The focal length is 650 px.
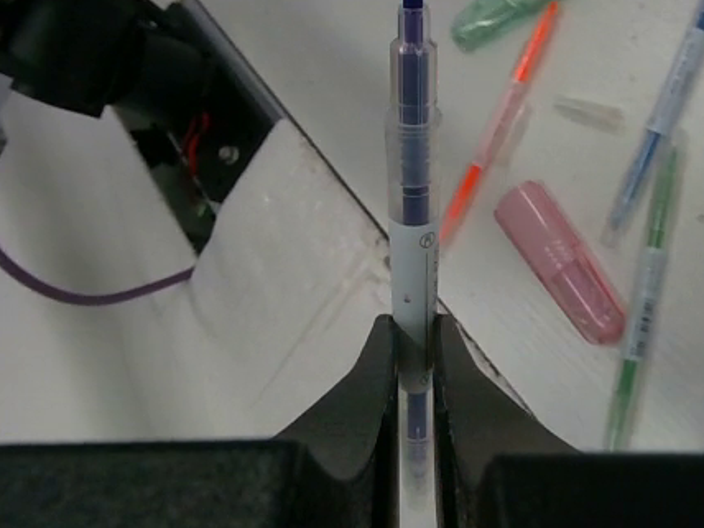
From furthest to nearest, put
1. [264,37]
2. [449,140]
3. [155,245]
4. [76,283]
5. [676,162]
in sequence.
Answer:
[76,283]
[155,245]
[264,37]
[449,140]
[676,162]

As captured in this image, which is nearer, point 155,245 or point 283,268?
point 283,268

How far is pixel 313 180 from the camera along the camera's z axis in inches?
16.04

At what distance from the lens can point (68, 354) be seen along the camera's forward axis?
57.3cm

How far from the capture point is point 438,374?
10.5 centimetres

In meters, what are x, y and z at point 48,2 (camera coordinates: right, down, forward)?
(-0.176, -0.153, 0.389)

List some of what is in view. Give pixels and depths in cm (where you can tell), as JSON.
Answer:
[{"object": "thin pen", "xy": [412, 143], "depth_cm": 11.4}, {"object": "small clear cap", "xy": [589, 112]}, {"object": "orange pen", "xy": [504, 119], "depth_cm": 32.4}, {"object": "blue pen", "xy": [676, 94], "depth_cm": 26.8}, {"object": "pink marker", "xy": [561, 259], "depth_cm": 28.3}, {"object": "green pen", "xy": [643, 308], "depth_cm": 26.1}]

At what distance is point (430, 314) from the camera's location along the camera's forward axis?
0.445 ft

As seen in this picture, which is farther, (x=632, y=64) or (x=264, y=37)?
(x=264, y=37)

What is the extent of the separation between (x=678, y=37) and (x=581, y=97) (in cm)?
5.0

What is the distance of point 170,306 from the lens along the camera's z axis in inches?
19.19

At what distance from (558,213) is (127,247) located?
0.37 metres

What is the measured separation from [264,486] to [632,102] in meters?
0.29

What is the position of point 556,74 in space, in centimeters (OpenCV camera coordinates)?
(10.2, -9.4, 31.0)

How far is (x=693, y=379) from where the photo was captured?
0.25 meters

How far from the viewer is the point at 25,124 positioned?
2.330ft

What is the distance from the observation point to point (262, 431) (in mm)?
400

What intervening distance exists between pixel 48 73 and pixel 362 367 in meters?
0.37
